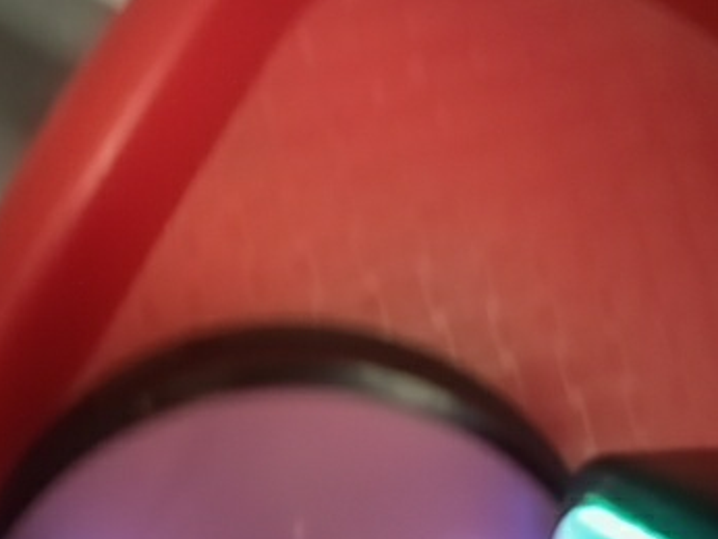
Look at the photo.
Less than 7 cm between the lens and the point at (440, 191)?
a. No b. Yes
a.
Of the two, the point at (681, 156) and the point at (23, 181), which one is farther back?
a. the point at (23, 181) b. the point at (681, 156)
b.
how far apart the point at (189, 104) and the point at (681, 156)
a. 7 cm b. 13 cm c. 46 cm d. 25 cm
a.
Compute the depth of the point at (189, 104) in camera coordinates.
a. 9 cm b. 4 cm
a.
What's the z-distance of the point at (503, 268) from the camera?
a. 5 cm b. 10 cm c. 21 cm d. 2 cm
b.
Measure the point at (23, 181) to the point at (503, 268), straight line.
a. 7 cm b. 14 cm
a.
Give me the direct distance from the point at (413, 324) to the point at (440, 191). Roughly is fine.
2 cm
